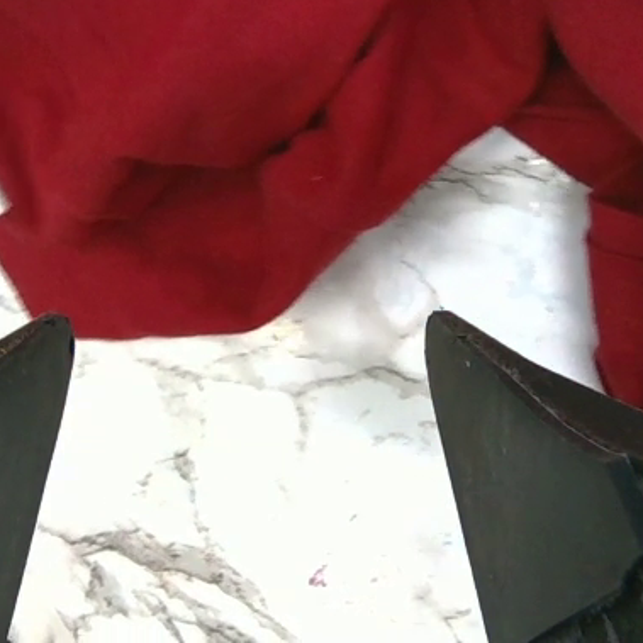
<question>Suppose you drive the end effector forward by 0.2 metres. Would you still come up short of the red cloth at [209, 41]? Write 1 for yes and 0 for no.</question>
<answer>0</answer>
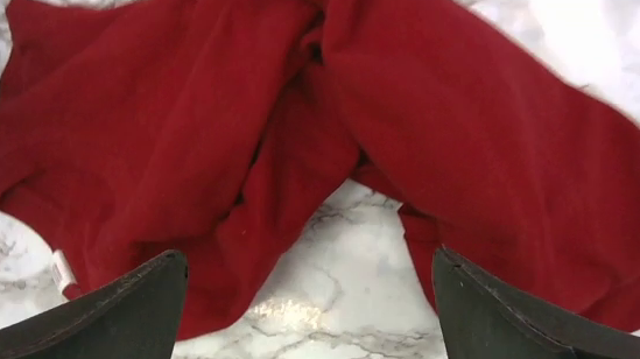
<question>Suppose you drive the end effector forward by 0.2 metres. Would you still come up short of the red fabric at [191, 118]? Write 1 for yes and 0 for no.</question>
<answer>0</answer>
